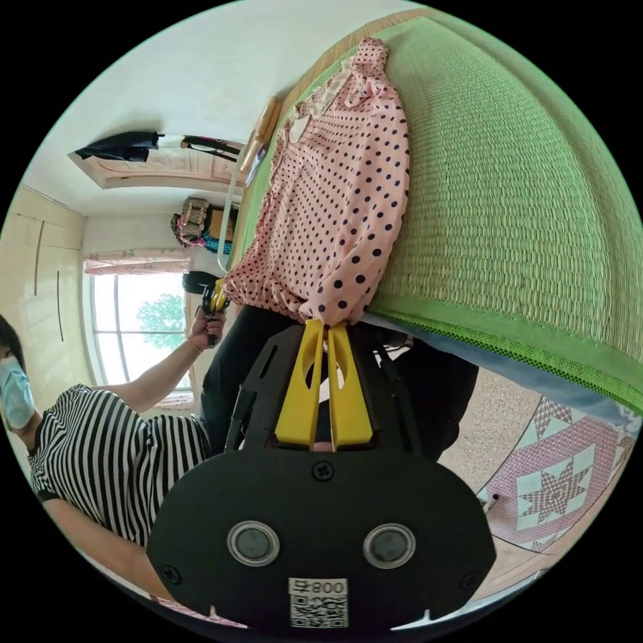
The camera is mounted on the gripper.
Q: From this vantage point, how far off is pixel column 205, row 232?
a. 2.03 m
b. 1.00 m
A: a. 2.03 m
Q: How far away does pixel column 211, row 276 sit from the point where this was shot?
a. 2.77 m
b. 4.54 m
A: a. 2.77 m
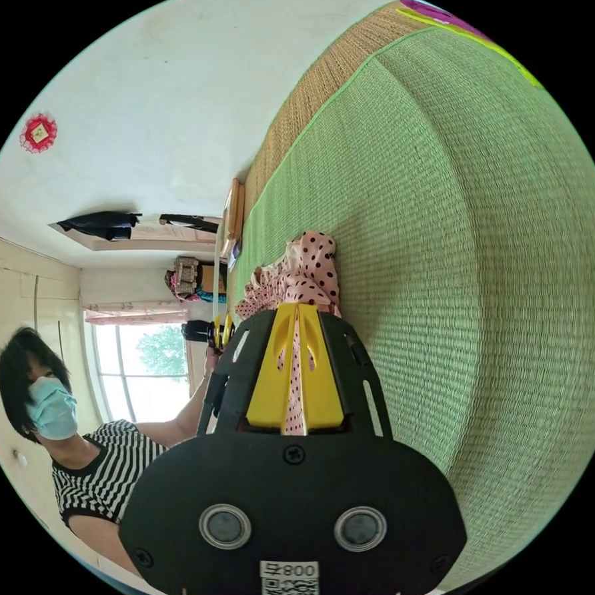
Q: From this vantage point, how far off is pixel column 127, row 286?
a. 2.41 m
b. 0.31 m
c. 1.22 m
d. 0.62 m
A: a. 2.41 m
Q: How far away does pixel column 181, row 303 sit from the point where this was shot?
a. 2.89 m
b. 5.66 m
c. 11.11 m
A: a. 2.89 m
